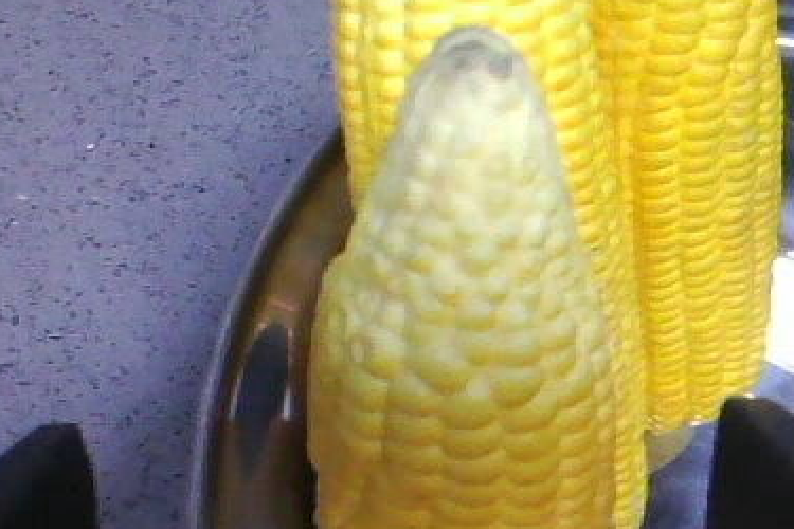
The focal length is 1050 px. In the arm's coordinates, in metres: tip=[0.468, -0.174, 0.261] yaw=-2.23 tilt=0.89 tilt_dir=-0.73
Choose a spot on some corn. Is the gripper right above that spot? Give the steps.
Corn: at (460, 396)
Where the gripper would land: (379, 517)
Error right in the image ≈ 0.008 m
Error up in the image ≈ 0.009 m
Image right, in the arm's axes = (cos(yaw), sin(yaw)) = (cos(-2.23), sin(-2.23)) = (-0.612, -0.790)
Image up, in the arm's axes = (-sin(yaw), cos(yaw)) = (0.790, -0.612)
Move = error right × image right + error up × image up = 0.008 × (-0.612, -0.790) + 0.009 × (0.790, -0.612) = (0.002, -0.012) m
Goal = tip + move = (0.468, -0.174) + (0.002, -0.012) = (0.470, -0.186) m
Length of the move = √(0.002² + (-0.012)²) = 0.012 m
Lined up (within 0.02 m)? 0.012 < 0.02, so yes
